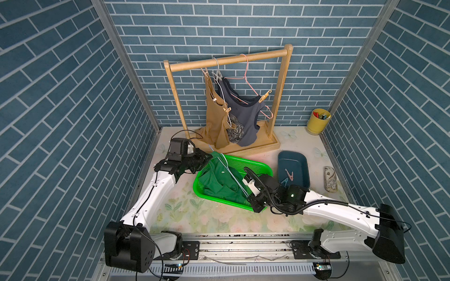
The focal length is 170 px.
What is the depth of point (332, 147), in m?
1.173
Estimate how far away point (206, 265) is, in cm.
72.1
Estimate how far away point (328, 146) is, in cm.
120.0
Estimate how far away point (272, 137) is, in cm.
114.9
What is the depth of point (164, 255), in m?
0.735
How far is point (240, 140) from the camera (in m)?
1.057
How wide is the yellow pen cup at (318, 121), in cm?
12.7
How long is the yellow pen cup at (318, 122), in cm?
18.3
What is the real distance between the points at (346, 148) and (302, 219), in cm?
50.9
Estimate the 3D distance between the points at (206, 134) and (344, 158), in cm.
85.4
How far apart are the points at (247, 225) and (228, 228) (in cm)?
9.4
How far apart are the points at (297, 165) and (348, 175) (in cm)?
29.1
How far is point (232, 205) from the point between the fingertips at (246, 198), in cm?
7.3
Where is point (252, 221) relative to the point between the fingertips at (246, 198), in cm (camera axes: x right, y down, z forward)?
3.2, 13.2, 6.9
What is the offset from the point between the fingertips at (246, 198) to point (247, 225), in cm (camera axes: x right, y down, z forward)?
1.1, 14.6, 5.6
